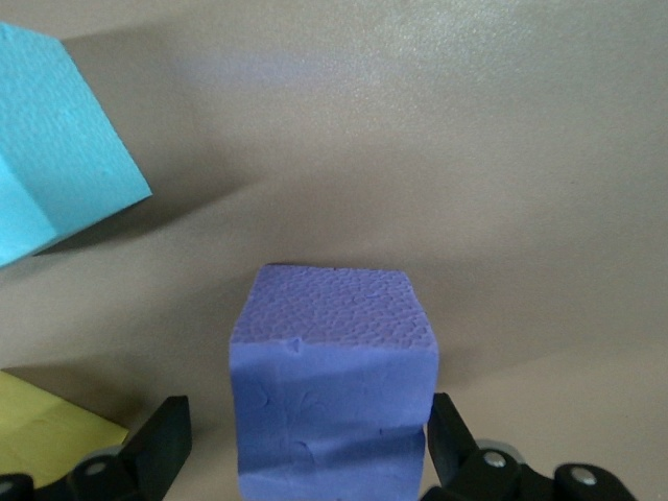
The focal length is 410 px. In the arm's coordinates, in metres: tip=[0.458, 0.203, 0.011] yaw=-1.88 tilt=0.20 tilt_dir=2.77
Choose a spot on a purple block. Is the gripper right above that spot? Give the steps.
Purple block: pixel (333, 380)
Going straight down, the gripper lands at: (309, 399)
Error right in the picture ≈ 0.010 m
Error up in the picture ≈ 0.037 m
Picture right, in the arm's axes = (cos(yaw), sin(yaw)) = (cos(-1.88), sin(-1.88)) = (-0.304, -0.953)
Picture up, in the arm's axes = (-sin(yaw), cos(yaw)) = (0.953, -0.304)
Move = error right × picture right + error up × picture up = 0.010 × (-0.304, -0.953) + 0.037 × (0.953, -0.304) = (0.032, -0.021) m
New position = tip + move = (0.458, 0.203) + (0.032, -0.021) = (0.490, 0.182) m
Distance to move = √(0.032² + (-0.021)²) = 0.038 m
Lined up (within 0.02 m)? 0.038 ≥ 0.02, so no
